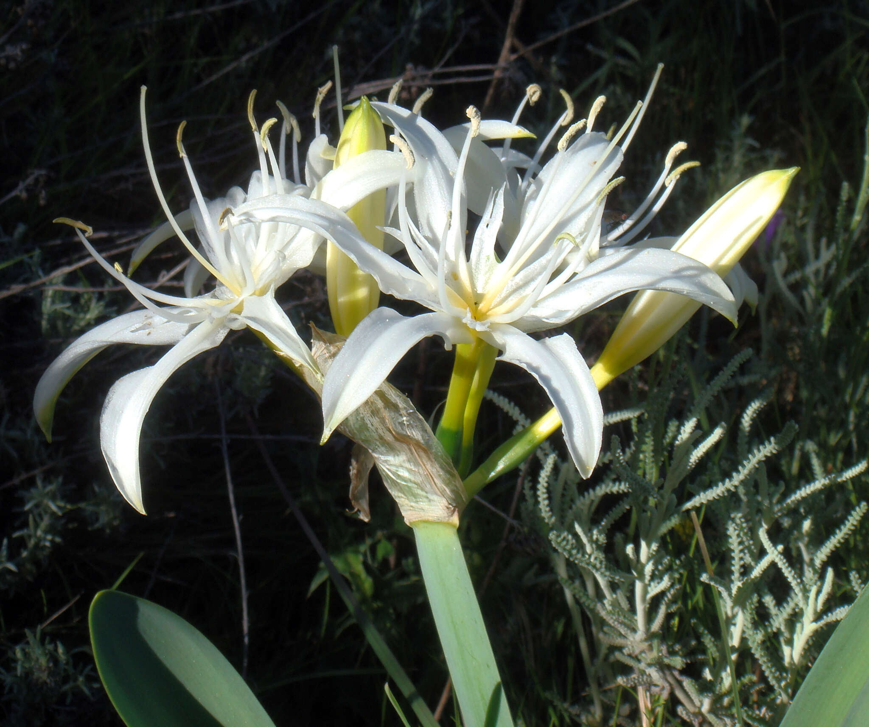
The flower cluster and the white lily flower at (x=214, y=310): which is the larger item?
The flower cluster
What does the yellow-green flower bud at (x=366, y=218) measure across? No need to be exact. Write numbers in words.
One centimetre
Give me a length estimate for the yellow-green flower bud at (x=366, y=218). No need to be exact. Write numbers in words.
Five centimetres
